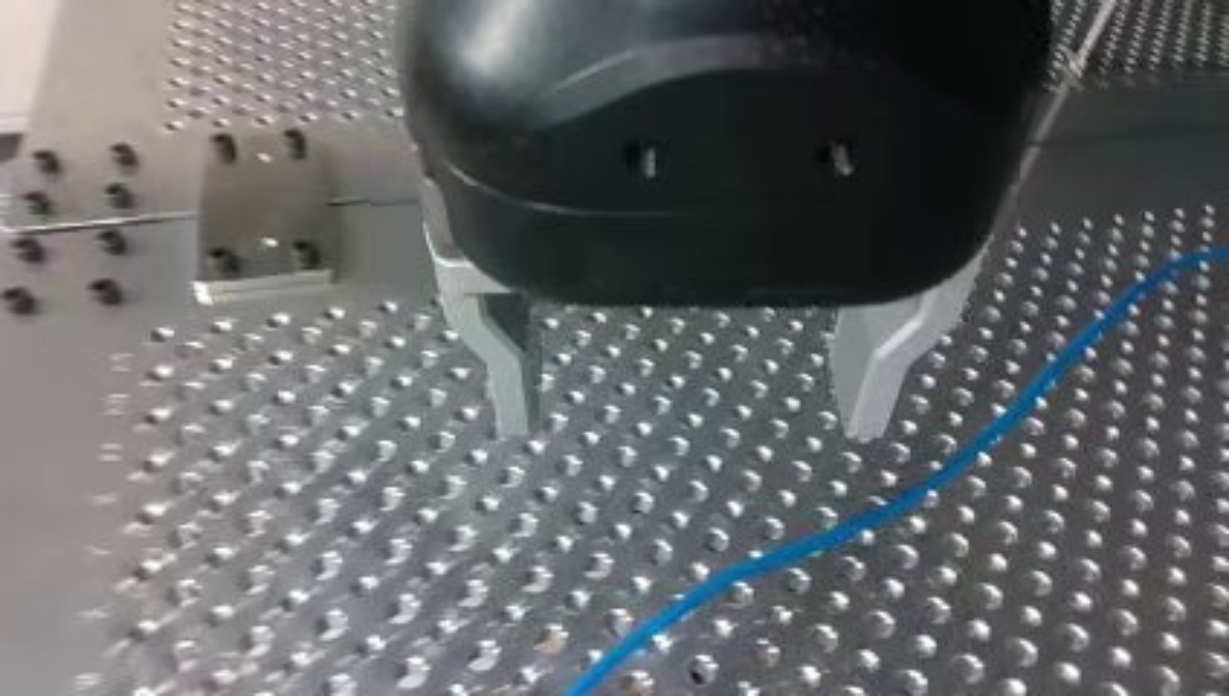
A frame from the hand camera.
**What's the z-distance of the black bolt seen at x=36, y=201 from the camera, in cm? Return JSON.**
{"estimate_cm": 36.0}

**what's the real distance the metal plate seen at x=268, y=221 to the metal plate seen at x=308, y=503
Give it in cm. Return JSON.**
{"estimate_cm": 14.1}

